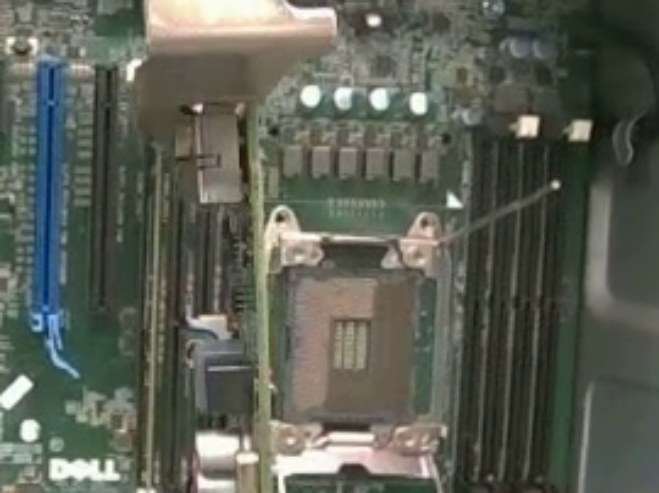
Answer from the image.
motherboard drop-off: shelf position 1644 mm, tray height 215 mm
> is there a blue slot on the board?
yes, there's a blue one
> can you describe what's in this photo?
it's a close look down at a green dell computer motherboard. an open cpu socket sits near the middle with dark memory slots to its right, and there are expansion slots on the left, including a bright blue one. a card stands upright in one of the slots, with a metal bracket at the top.
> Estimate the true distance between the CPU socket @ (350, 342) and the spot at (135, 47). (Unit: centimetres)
13.6
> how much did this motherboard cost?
i can't tell the price from a photo.
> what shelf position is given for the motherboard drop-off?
the shelf position is 1644 mm.
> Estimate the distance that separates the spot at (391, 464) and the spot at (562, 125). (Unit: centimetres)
14.1
